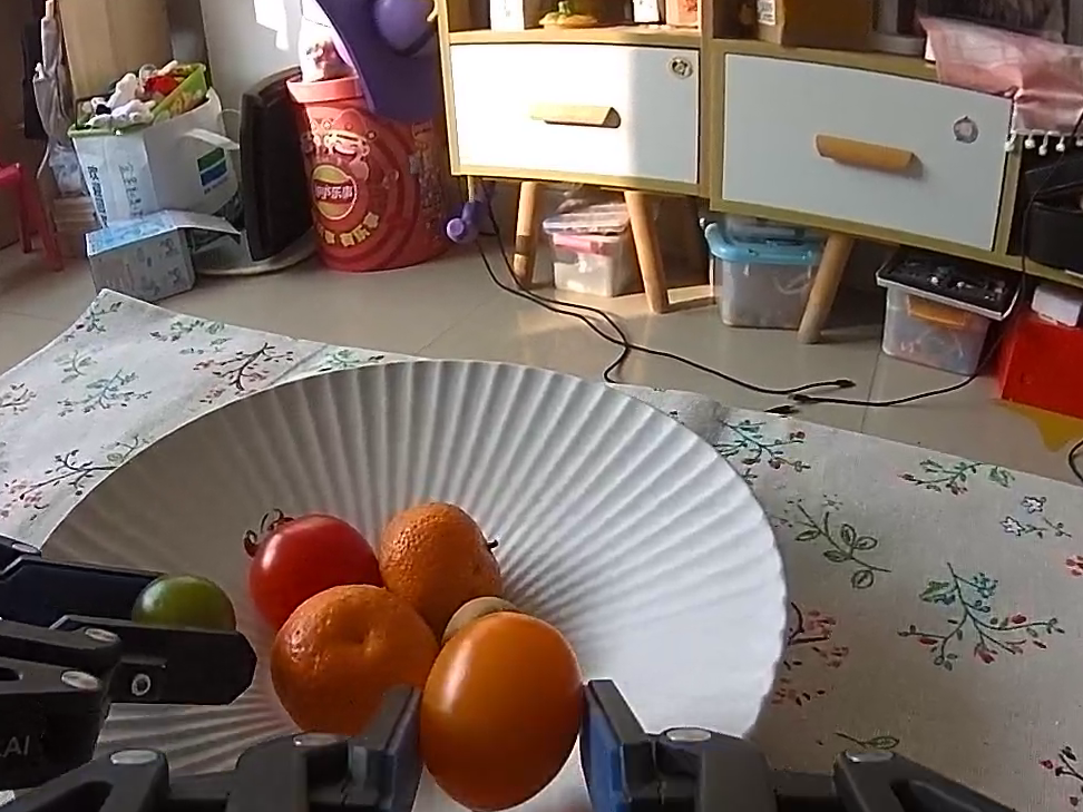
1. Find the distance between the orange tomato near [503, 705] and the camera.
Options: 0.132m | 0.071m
0.132m
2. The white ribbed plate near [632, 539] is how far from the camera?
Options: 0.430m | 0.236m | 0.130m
0.236m
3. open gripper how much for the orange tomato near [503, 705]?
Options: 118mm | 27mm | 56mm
27mm
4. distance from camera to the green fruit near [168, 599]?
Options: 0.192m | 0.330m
0.192m
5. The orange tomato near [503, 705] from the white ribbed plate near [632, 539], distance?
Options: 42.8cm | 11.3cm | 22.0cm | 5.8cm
11.3cm
